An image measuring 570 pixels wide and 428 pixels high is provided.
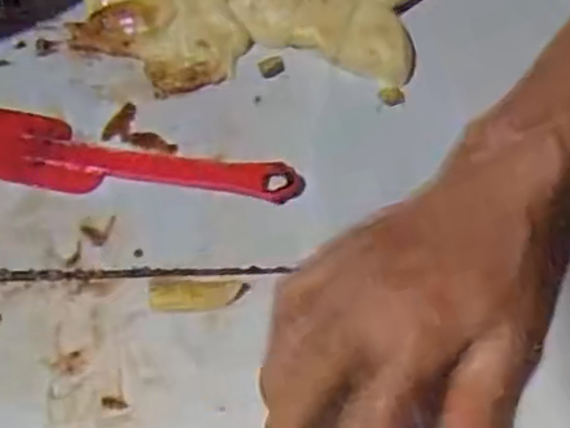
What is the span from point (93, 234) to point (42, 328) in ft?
0.182

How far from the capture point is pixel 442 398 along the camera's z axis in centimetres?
30.9

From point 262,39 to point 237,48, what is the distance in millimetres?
17

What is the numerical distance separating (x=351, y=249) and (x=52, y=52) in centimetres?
27.4

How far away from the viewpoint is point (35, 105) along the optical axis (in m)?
0.478

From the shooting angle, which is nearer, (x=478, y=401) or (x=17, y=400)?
(x=478, y=401)

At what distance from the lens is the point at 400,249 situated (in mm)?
323

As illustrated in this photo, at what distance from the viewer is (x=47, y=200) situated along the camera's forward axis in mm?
440

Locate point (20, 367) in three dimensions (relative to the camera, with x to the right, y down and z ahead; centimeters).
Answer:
(-12.3, 7.1, 38.6)

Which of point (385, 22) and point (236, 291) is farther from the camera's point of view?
point (385, 22)

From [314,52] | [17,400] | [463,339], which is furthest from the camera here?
[314,52]

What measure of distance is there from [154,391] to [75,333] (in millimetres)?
51

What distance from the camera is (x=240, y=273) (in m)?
0.413

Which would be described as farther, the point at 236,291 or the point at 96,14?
the point at 96,14

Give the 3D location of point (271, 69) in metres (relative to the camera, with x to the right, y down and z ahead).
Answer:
(-0.007, -0.091, 0.493)

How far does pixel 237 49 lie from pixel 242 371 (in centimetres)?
22.4

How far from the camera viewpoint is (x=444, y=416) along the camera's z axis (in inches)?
12.22

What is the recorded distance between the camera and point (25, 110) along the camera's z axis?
1.556 feet

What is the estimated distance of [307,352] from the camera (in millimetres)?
320

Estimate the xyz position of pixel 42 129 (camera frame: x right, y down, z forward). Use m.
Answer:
(-0.137, -0.049, 0.462)

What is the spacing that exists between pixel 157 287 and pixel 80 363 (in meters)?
0.050

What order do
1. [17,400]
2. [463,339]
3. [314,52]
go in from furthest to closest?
[314,52]
[17,400]
[463,339]

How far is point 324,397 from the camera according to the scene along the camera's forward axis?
0.311m
